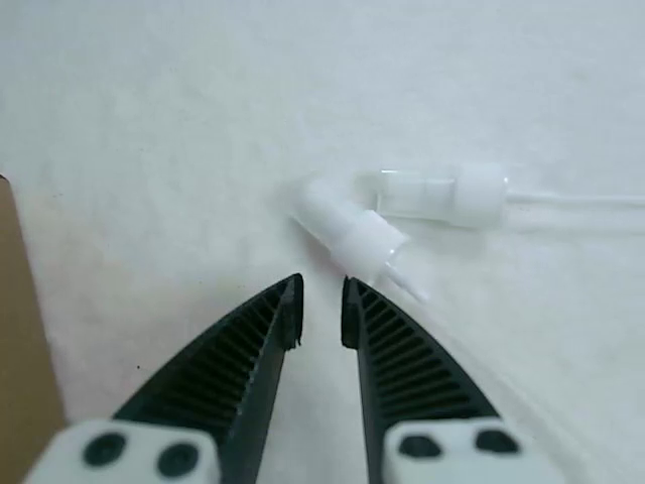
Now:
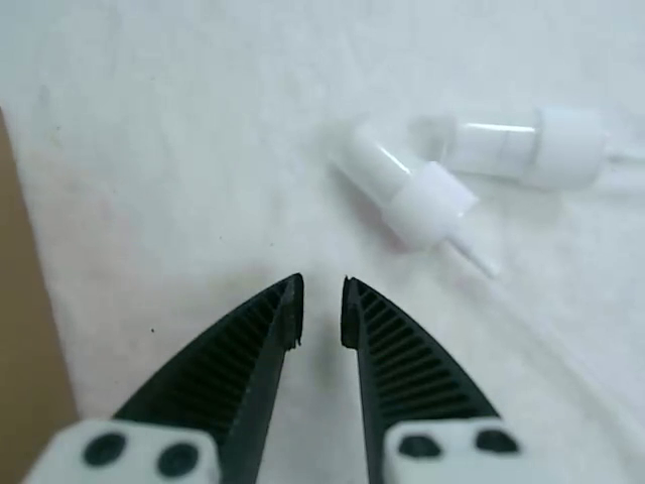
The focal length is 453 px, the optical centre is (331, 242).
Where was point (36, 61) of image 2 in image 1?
[40, 139]
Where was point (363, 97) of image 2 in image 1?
[315, 159]
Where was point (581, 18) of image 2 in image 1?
[490, 89]
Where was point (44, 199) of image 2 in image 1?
[45, 255]
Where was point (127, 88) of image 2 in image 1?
[118, 159]
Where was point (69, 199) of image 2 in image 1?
[66, 254]
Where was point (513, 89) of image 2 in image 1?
[437, 148]
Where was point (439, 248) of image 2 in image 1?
[381, 281]
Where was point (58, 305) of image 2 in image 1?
[56, 347]
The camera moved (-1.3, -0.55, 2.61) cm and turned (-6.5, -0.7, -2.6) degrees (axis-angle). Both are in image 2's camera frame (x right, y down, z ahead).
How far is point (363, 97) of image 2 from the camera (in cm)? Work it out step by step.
Same point in image 1: (315, 159)
Lens distortion: small
Corrected for the turn = (315, 159) rotated by (6.5, 0.7, 2.6) degrees = (325, 104)
Parallax in x = 325 - 363 = -38 px
Pixels from centre = 325 - 331 = -6 px
Depth = (focal length · move right - pixels from centre · move ahead) / parallax = (453 · (-1.3) - (-6) · 2.61) / (-38) = (-588.9 - (-15.66)) / (-38) = -573.24 / (-38) = 15.1 cm
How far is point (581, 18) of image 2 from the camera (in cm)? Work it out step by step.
Same point in image 1: (490, 89)
Lens distortion: small
Corrected for the turn = (490, 89) rotated by (6.5, 0.7, 2.6) degrees = (512, 36)
Parallax in x = 512 - 581 = -69 px
Pixels from centre = 512 - 331 = 181 px
Depth = (focal length · move right - pixels from centre · move ahead) / parallax = (453 · (-1.3) - 181 · 2.61) / (-69) = (-588.9 - 472.41) / (-69) = -1061.31 / (-69) = 15.4 cm
